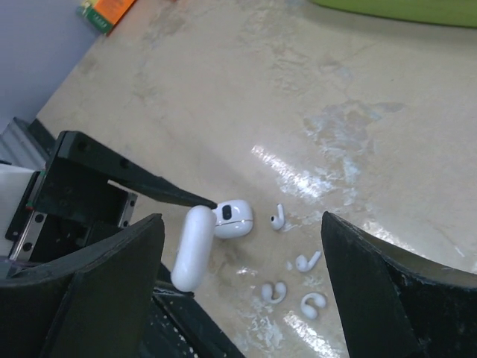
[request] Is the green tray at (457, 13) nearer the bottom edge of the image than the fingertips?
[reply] no
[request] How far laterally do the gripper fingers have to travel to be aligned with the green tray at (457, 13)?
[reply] right: 23.4 centimetres
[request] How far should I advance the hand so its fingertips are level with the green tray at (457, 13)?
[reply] 26.4 centimetres
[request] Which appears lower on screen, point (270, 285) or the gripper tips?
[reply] point (270, 285)
